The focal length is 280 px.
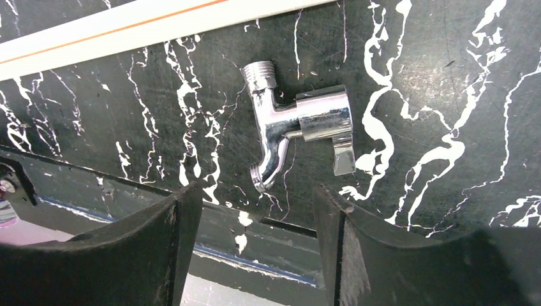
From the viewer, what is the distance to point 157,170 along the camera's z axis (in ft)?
0.842

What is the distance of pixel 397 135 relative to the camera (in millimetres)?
176

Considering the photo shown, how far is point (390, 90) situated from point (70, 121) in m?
0.273

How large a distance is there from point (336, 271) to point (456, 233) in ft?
0.513

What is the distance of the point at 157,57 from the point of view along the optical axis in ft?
0.639

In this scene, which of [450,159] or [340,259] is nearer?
[340,259]

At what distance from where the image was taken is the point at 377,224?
0.288ft

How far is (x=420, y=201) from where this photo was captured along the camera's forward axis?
0.646 ft

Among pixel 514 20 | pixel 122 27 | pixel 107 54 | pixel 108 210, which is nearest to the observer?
pixel 514 20

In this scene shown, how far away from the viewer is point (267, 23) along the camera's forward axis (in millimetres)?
163

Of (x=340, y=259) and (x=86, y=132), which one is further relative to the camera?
(x=86, y=132)

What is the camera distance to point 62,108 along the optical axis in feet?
0.817

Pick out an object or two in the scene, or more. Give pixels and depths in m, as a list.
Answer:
- faucet (289, 127): 0.161 m

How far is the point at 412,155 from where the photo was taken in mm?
181

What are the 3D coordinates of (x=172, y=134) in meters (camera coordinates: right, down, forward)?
(-0.082, -0.017, 0.229)

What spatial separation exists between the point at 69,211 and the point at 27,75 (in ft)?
0.564

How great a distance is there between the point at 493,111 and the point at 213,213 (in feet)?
0.760

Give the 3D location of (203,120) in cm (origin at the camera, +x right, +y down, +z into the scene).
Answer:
(-5.2, -2.7, 21.2)
